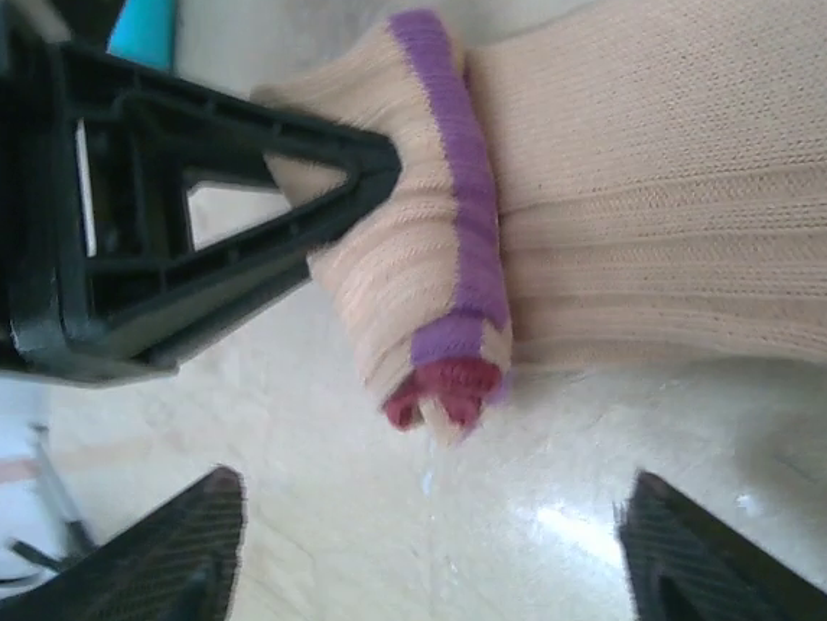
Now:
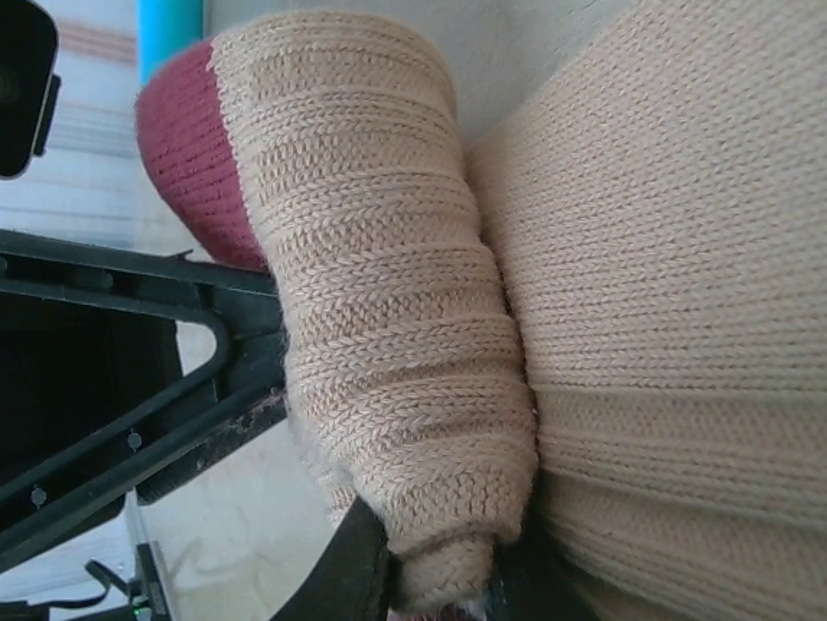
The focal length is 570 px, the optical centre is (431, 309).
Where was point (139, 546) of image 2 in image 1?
[67, 523]
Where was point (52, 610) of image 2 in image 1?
out of view
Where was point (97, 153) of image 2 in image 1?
hidden
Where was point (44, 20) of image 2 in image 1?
out of view
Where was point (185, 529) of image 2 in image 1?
[144, 489]
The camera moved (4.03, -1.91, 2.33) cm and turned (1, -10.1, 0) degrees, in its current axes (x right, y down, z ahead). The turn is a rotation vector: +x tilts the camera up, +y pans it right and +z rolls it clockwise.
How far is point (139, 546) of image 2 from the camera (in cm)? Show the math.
Same point in image 1: (67, 523)
Lens distortion: small
With the camera's turn undone = (67, 523) rotated by (-1, 10.1, 0) degrees = (194, 515)
Parallax in x = 194 − 139 = 55 px
Pixels from centre = 194 − 431 = -237 px
Depth = (focal length × move right − pixels from centre × move ahead) / parallax = (570 × 4.03 − (-237) × 2.33) / 55 = (2297.1 − (-552.21)) / 55 = 2849.31 / 55 = 51.8 cm
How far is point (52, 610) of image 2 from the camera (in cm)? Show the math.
Same point in image 1: out of view, so can't triangulate
Depth ≈ 42.1 cm
